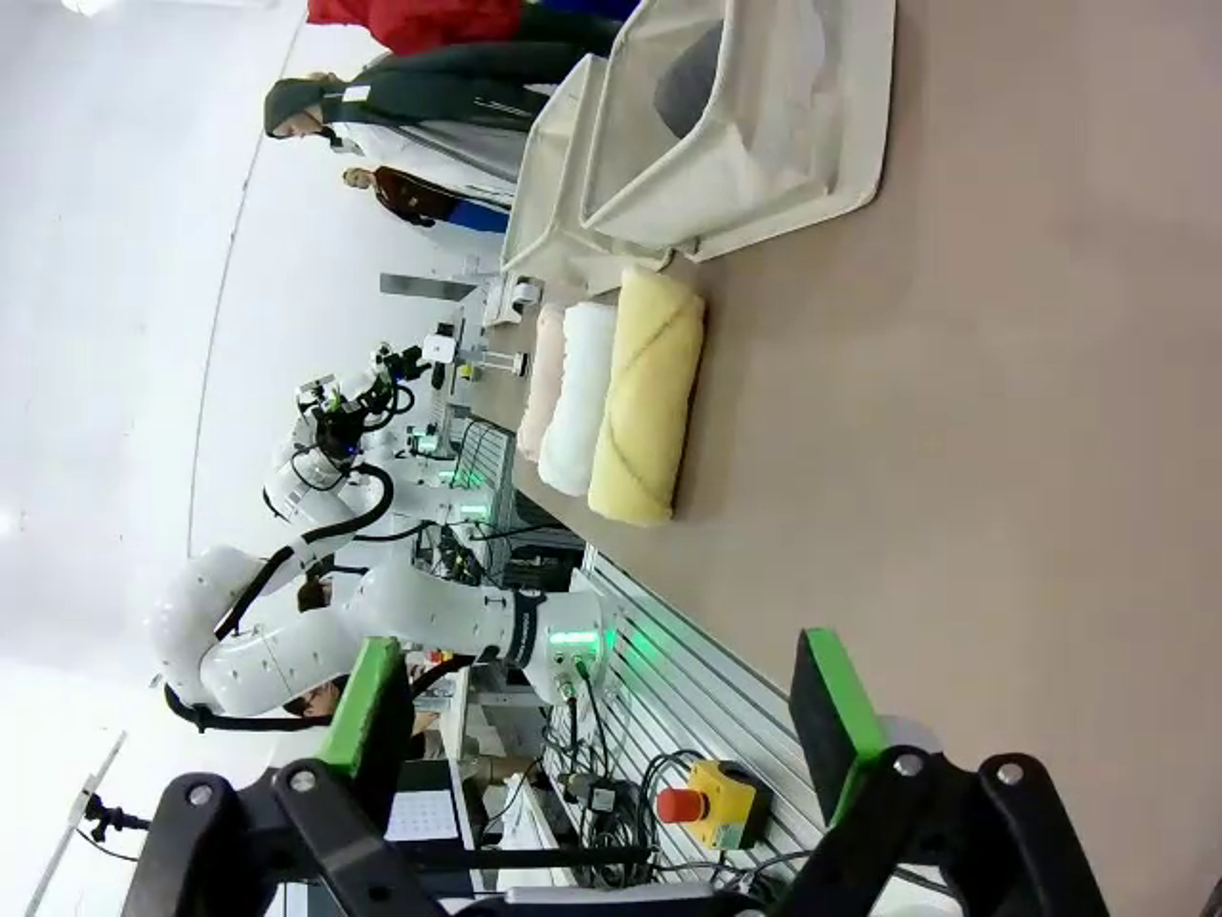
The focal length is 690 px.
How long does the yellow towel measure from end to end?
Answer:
Approximately 21.5 centimetres
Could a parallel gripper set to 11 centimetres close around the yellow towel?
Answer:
Yep
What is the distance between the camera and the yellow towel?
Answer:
Approximately 57.7 centimetres
